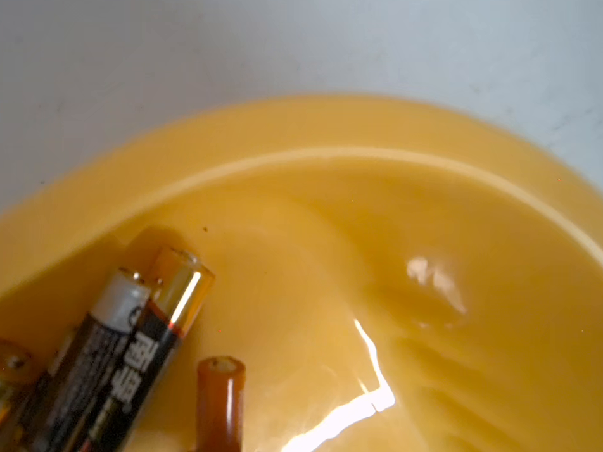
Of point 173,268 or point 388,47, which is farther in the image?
point 388,47

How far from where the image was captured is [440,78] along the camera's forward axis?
116 millimetres

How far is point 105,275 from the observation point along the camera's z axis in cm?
9.3

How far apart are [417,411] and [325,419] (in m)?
0.025

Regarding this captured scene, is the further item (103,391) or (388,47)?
(388,47)

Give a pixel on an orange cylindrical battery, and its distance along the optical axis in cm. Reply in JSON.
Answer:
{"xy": [221, 406], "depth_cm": 8.5}

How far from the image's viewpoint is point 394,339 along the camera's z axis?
0.386 feet

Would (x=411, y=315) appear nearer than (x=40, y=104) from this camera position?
No

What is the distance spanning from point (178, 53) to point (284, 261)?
0.172 feet

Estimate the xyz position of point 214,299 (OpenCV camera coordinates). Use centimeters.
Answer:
(-2.2, 1.7, 10.2)

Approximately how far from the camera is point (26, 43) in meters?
0.084

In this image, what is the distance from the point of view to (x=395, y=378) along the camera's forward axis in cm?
12.0

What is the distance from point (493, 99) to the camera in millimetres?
121

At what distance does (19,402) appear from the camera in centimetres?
8.3

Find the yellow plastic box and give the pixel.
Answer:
(342, 122)

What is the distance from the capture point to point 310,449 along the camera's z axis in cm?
11.5

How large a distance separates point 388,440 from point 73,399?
0.084 m

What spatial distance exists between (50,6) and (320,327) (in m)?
0.095

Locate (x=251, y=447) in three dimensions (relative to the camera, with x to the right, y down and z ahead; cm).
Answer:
(-1.4, 5.4, 11.0)
